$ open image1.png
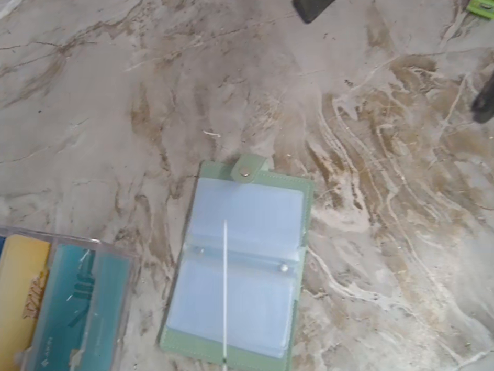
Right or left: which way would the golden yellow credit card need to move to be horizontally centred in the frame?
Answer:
right
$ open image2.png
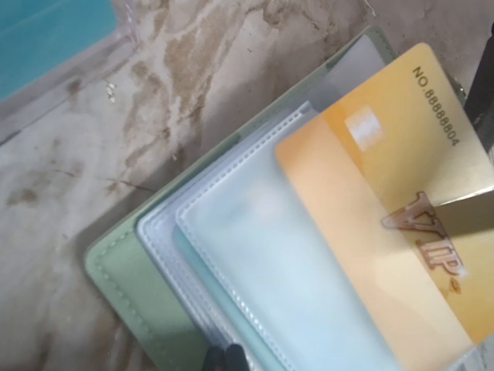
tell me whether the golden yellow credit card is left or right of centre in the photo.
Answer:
right
